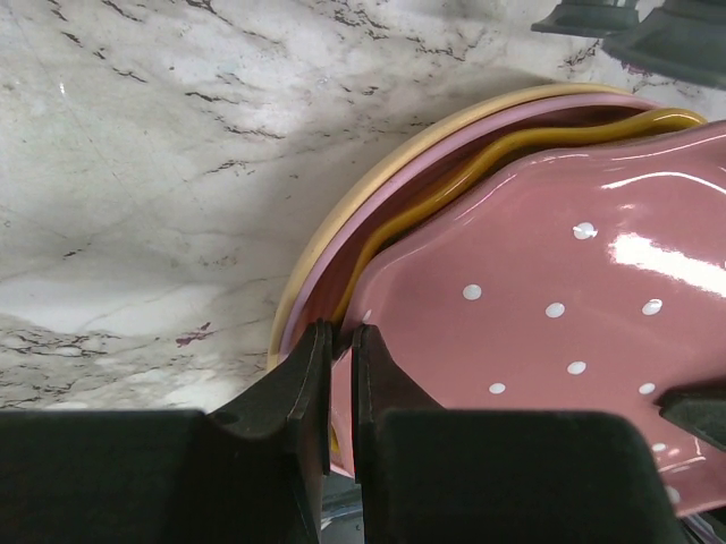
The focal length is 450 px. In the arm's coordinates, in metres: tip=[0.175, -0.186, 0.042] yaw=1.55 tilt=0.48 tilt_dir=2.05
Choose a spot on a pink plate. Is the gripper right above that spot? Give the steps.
Pink plate: pixel (575, 269)
Going straight down, the gripper lands at: (336, 315)
Gap right in the picture ≈ 0.086 m
Gap up in the picture ≈ 0.010 m
Picture right, in the arm's axes = (cos(yaw), sin(yaw)) = (cos(1.55), sin(1.55)) = (0.021, 1.000)
Picture up, in the arm's axes = (-sin(yaw), cos(yaw)) = (-1.000, 0.021)
Move = gap right · picture right + gap up · picture up = 0.086 · (0.021, 1.000) + 0.010 · (-1.000, 0.021) = (-0.008, 0.086) m
Goal = tip + move = (0.175, -0.186) + (-0.008, 0.086) = (0.167, -0.100) m
Length of the move = √((-0.008)² + 0.086²) = 0.086 m
Lined up (within 0.02 m)? 0.086 ≥ 0.02, so no
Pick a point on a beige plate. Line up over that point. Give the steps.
Beige plate: pixel (377, 176)
Going straight down, the gripper lands at: (336, 315)
Gap right in the picture ≈ 0.016 m
Gap up in the picture ≈ 0.049 m
Picture right, in the arm's axes = (cos(yaw), sin(yaw)) = (cos(1.55), sin(1.55)) = (0.021, 1.000)
Picture up, in the arm's axes = (-sin(yaw), cos(yaw)) = (-1.000, 0.021)
Move = gap right · picture right + gap up · picture up = 0.016 · (0.021, 1.000) + 0.049 · (-1.000, 0.021) = (-0.049, 0.017) m
Goal = tip + move = (0.175, -0.186) + (-0.049, 0.017) = (0.126, -0.169) m
Length of the move = √((-0.049)² + 0.017²) = 0.052 m
Lined up before the move (within 0.02 m)? 0.052 ≥ 0.02, so no
